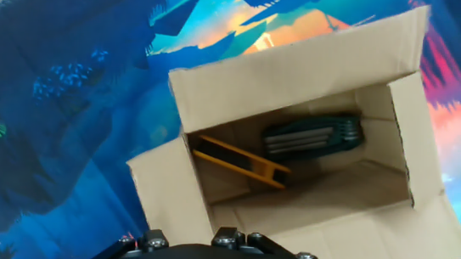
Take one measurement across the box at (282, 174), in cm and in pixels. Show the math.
Real size ≈ 24.8 cm
Edges: (145, 210), (433, 136)
Size in the image = sqrt((433 - 145)^2 + (210 - 136)^2) = 297 px
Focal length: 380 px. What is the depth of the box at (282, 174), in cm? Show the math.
Depth = focal length * real size / size in the image = 380 * 24.8 / 297 = 31.7 cm
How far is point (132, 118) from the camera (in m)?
0.46
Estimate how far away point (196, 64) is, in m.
0.46
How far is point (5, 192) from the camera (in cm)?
46.9
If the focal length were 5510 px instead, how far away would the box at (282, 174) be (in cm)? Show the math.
Depth = focal length * real size / size in the image = 5510 * 24.8 / 297 = 460.1 cm
